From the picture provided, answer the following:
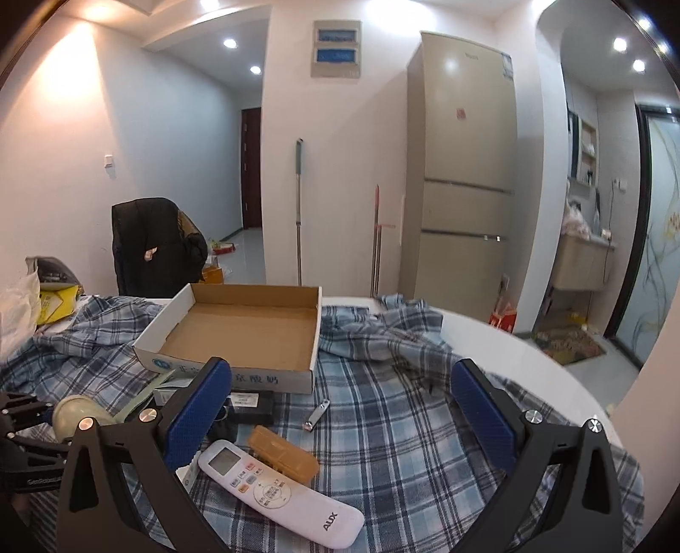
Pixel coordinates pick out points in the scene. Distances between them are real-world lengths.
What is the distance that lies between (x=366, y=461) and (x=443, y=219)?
47.21 inches

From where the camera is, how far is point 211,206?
125.90 inches

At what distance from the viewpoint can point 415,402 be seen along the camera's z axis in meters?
0.262

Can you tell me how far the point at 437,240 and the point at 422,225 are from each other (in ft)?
0.368

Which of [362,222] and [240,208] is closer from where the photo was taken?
[362,222]

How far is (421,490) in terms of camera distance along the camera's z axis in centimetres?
16.3

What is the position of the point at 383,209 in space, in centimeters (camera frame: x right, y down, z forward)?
(29.1, -48.3, 164.1)

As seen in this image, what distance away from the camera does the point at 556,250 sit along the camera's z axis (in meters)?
1.283

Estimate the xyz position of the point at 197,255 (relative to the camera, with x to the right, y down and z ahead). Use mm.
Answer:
(-829, -168, 1374)

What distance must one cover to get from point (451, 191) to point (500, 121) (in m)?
0.490

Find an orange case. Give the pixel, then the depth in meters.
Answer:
[282, 453], 0.166 meters

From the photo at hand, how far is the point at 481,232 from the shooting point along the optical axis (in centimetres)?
118.8

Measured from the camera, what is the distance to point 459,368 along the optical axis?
0.098m

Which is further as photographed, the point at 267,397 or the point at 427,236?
the point at 427,236

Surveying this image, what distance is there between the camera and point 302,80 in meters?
1.319

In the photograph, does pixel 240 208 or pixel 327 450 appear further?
pixel 240 208

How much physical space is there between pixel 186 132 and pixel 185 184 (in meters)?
0.655

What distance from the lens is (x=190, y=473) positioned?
0.494ft

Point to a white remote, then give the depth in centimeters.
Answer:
[280,495], 14.8 centimeters
